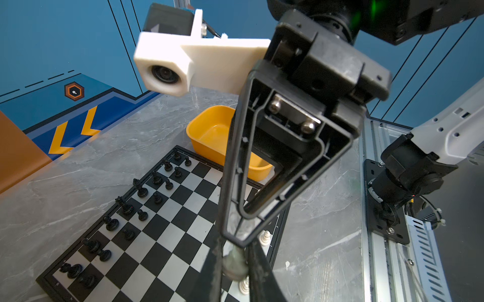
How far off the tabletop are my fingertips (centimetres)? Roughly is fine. The drop is 25 cm.
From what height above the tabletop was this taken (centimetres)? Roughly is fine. The camera is at 35 cm.
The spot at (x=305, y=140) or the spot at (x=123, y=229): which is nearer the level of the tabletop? It's the spot at (x=123, y=229).
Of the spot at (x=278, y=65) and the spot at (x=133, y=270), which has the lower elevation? It's the spot at (x=133, y=270).
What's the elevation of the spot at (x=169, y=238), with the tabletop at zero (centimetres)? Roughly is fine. Its height is 2 cm.
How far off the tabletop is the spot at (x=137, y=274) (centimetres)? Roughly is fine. It's 2 cm up.
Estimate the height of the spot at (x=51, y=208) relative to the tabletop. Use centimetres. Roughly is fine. Its height is 0 cm.
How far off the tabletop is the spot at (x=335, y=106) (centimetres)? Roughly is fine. Its height is 30 cm.
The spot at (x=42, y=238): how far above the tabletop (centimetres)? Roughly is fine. Its height is 0 cm.
